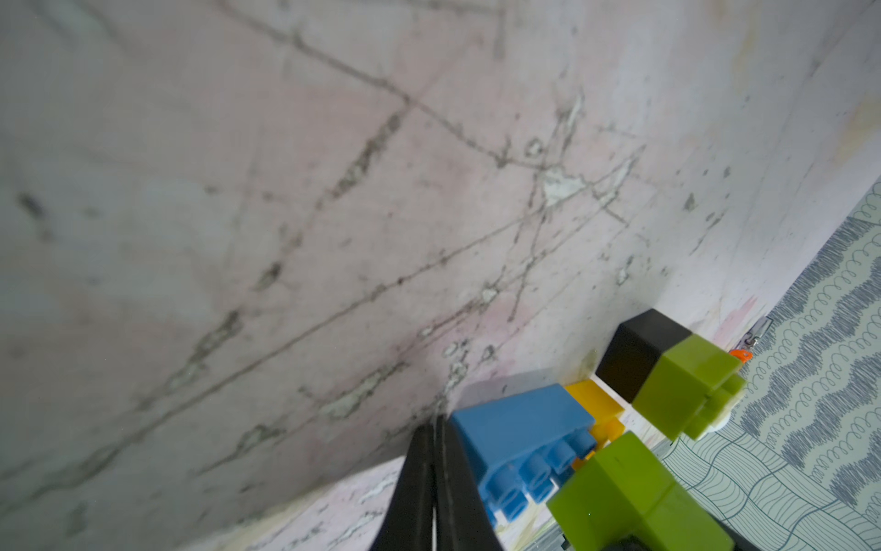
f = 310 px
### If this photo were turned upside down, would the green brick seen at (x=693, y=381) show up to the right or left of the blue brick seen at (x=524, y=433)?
left

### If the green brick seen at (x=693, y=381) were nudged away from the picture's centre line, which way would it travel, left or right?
right

